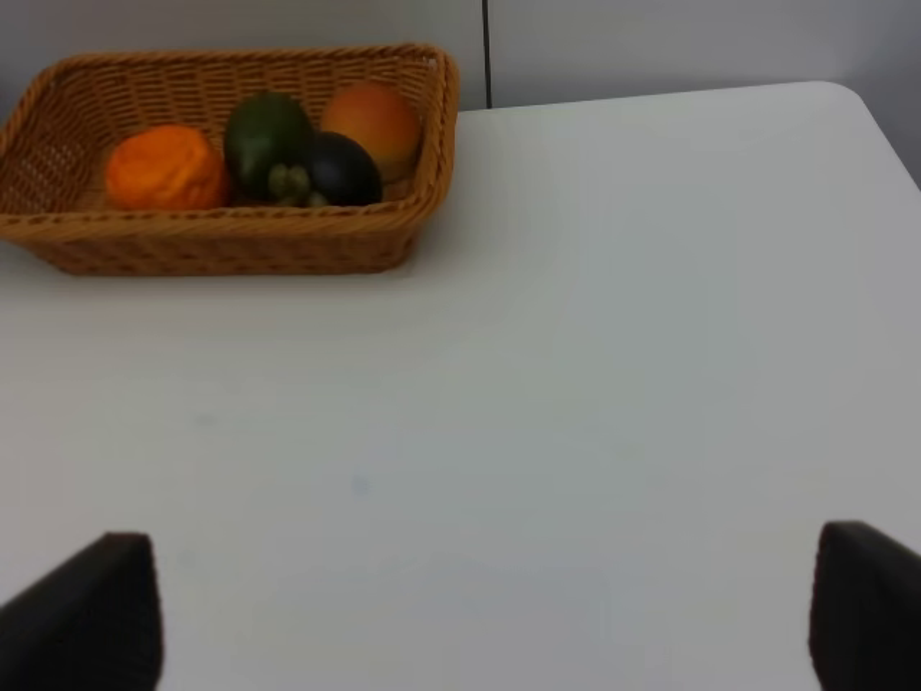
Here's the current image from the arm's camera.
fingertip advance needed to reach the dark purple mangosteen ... 42.2 centimetres
